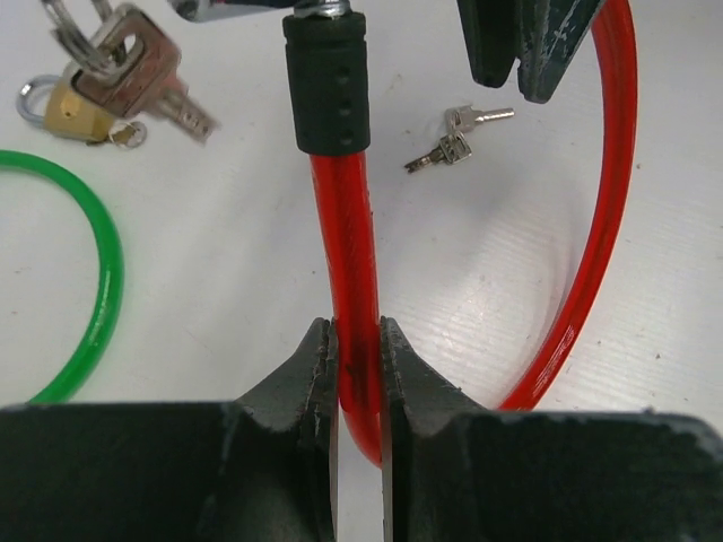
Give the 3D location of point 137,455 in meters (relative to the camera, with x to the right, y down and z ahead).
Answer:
(-0.016, 0.013, 0.032)

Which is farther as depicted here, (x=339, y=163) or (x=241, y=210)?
(x=241, y=210)

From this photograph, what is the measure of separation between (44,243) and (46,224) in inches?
0.54

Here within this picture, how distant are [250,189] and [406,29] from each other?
15.2 cm

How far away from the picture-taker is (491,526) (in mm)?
30

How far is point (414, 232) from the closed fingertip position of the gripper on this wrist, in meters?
0.123

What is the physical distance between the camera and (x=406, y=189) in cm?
26.8

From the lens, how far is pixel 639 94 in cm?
26.7

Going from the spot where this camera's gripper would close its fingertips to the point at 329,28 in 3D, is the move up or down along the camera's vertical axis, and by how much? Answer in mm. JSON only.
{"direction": "up", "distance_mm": 66}

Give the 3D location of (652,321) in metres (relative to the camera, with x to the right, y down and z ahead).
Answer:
(0.153, 0.024, 0.231)

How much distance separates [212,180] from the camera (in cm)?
28.6

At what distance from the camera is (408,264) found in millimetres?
255

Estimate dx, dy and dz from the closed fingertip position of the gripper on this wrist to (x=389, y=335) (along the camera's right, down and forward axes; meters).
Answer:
(0.007, -0.001, -0.027)

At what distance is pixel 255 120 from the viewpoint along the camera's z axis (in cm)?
29.4

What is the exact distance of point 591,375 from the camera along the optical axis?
22.8cm

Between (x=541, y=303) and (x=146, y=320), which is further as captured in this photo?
(x=146, y=320)

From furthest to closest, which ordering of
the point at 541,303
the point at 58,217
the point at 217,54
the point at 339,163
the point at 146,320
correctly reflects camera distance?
the point at 217,54 → the point at 58,217 → the point at 146,320 → the point at 541,303 → the point at 339,163

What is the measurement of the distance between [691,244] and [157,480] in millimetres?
288

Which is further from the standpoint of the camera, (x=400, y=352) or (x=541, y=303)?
(x=541, y=303)

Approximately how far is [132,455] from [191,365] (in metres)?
0.240

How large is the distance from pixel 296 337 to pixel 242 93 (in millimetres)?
173

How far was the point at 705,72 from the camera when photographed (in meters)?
0.265

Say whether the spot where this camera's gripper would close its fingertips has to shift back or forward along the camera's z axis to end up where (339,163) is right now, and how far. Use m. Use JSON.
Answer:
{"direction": "back", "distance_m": 0.049}

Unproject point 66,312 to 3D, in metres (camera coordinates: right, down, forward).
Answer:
(-0.184, 0.023, 0.273)

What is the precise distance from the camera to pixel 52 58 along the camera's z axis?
33.0cm

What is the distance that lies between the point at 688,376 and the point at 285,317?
0.703 ft

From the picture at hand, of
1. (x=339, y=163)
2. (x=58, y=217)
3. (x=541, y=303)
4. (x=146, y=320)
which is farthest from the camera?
(x=58, y=217)
